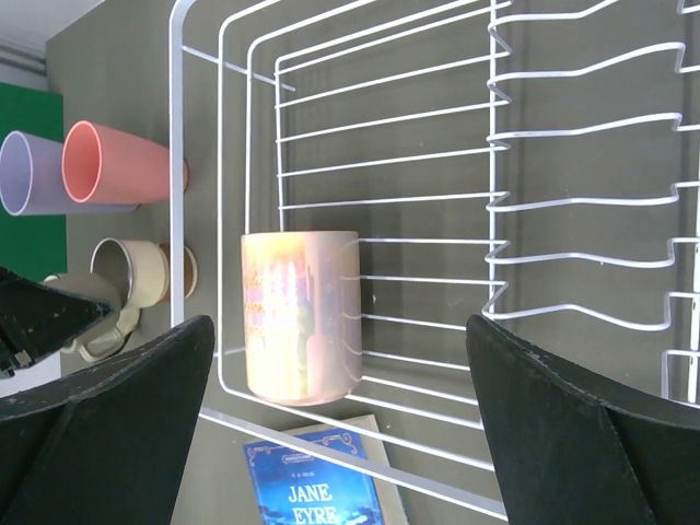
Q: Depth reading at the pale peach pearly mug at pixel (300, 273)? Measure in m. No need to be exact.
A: 0.27 meters
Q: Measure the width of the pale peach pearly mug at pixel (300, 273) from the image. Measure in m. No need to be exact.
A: 0.08 meters
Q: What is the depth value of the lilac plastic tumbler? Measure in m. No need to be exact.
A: 0.43 meters
